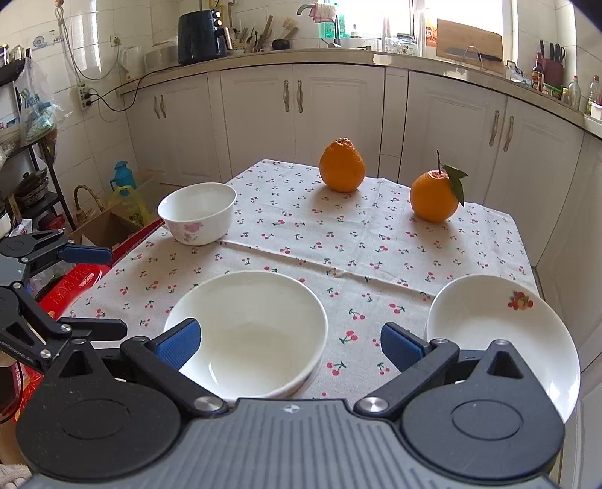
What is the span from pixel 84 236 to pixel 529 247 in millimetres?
1861

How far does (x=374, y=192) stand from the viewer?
0.492m

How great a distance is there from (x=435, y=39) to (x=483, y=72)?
56.0 cm

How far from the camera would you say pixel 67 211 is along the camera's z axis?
1.062m

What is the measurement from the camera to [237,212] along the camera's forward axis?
0.441 m

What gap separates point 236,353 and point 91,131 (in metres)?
1.850

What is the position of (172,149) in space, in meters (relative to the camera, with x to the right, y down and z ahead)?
(-0.726, -0.662, 1.513)

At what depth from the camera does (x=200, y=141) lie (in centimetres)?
139.3

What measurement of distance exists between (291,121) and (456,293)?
1.093 m

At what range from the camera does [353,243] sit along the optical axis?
1.226 feet

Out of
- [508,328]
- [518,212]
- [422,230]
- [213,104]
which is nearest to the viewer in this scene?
[508,328]

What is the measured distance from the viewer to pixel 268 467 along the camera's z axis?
1.41 inches

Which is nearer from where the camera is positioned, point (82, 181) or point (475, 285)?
point (475, 285)

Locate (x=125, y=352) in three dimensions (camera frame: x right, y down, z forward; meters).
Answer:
(-0.057, 0.032, 0.080)

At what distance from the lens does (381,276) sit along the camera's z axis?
0.322 meters

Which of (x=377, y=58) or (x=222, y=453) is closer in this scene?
(x=222, y=453)

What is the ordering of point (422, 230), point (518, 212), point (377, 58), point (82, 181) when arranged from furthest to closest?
1. point (82, 181)
2. point (518, 212)
3. point (377, 58)
4. point (422, 230)

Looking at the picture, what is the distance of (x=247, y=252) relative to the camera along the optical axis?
1.190ft

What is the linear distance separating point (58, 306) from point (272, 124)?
1.090 m

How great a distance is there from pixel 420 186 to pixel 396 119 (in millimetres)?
705

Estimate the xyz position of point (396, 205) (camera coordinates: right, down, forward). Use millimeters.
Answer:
(181, -91, 453)

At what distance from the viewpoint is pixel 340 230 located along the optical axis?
0.397 metres

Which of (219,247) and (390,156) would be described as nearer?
(219,247)
